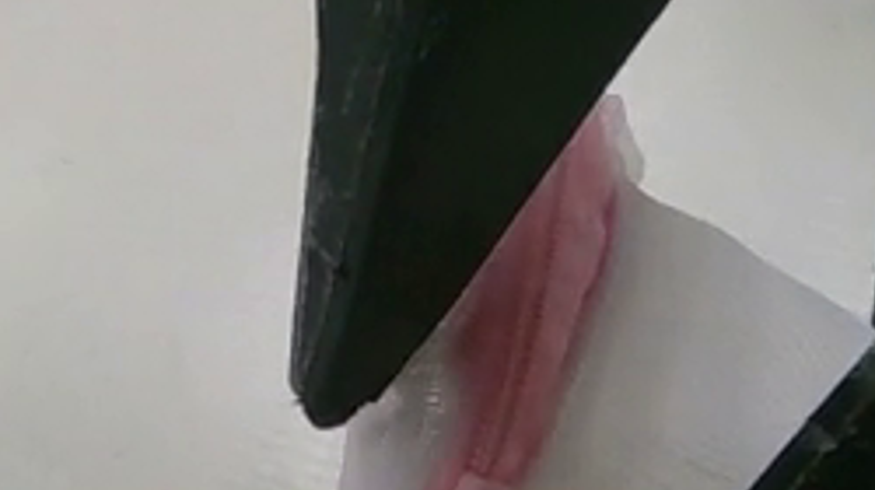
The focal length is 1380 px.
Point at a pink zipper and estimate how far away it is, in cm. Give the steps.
Pixel: (516, 327)
Edge pixels: (447, 360), (566, 390)
Size in pixels = sqrt((566 - 447)^2 + (390 - 360)^2) = 123 px
Physical size: about 1.4 cm
Depth = focal length * physical size / size in pixels = 1380 * 1.4 / 123 = 15.7 cm
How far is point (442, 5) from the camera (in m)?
0.097
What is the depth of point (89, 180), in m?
0.386
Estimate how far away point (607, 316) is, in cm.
16.0
